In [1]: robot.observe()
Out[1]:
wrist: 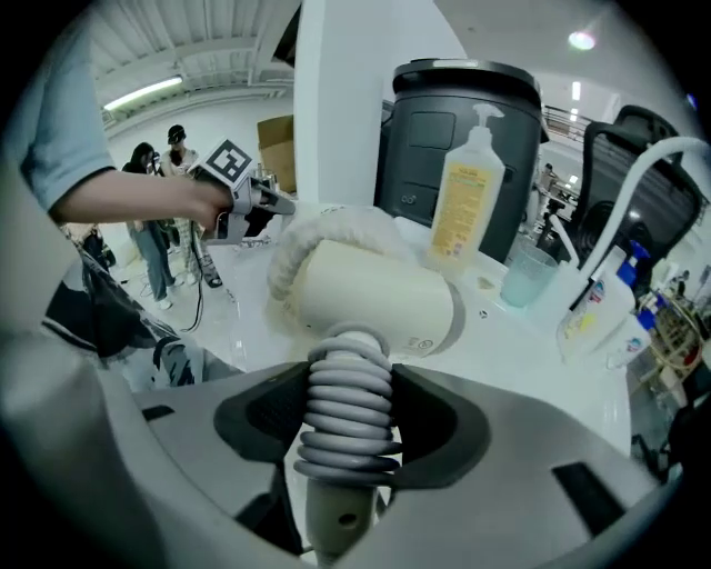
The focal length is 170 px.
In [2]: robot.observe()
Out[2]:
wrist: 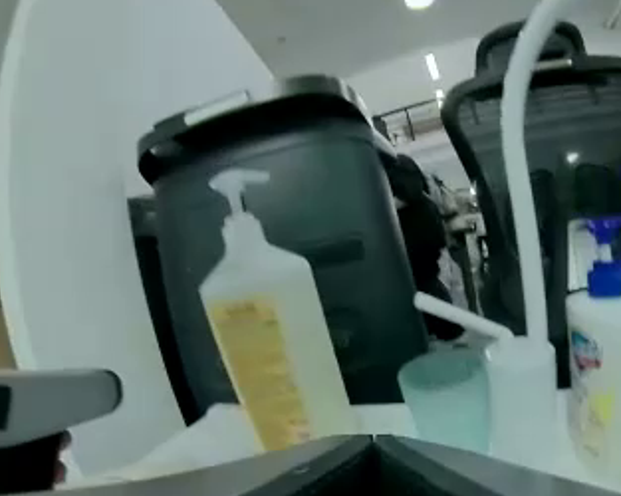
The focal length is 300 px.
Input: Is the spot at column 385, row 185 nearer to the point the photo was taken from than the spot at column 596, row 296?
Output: No.
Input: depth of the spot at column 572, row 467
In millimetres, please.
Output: 143 mm.
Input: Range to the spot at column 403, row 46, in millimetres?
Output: 4697 mm.
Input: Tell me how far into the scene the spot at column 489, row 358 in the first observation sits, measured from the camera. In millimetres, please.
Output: 240 mm.
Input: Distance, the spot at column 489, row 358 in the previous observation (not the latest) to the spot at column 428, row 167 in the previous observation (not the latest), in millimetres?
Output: 571 mm.
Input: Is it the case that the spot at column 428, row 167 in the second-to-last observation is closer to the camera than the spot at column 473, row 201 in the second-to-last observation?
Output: No.
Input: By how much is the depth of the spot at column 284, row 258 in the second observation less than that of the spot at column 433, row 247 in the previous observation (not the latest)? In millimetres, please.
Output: 59 mm.
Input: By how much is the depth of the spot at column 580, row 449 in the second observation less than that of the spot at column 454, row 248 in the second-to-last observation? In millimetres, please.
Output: 148 mm.
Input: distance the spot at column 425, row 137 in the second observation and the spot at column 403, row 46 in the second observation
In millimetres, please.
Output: 1693 mm.
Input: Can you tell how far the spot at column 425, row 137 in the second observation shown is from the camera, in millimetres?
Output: 5015 mm.
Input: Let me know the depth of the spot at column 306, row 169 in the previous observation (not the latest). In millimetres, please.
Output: 519 mm.
